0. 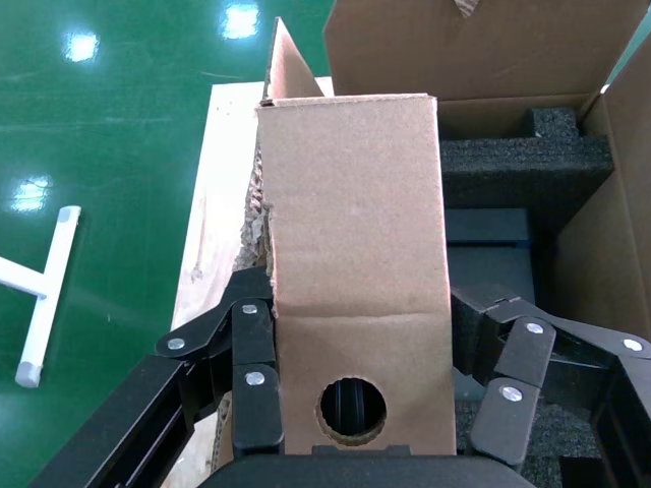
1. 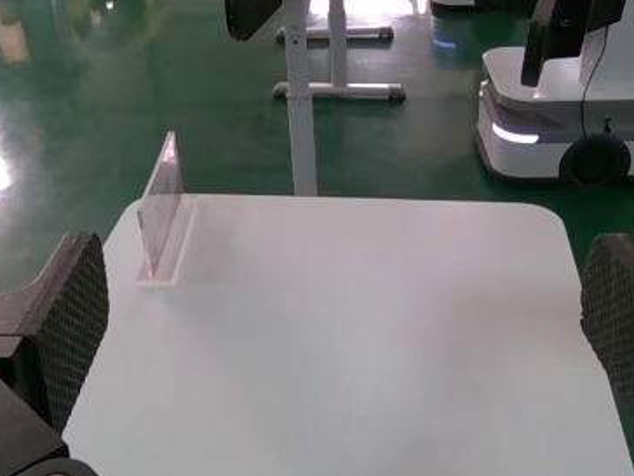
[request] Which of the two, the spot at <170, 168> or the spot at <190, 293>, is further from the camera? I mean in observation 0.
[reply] The spot at <170, 168>.
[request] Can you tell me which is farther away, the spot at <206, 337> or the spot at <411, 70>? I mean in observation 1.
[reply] The spot at <411, 70>.
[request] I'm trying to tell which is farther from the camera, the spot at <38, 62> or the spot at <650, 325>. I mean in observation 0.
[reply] The spot at <38, 62>.
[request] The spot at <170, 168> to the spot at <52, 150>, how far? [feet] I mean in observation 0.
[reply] ~1.6ft.
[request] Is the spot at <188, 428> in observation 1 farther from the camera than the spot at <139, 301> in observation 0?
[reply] No.
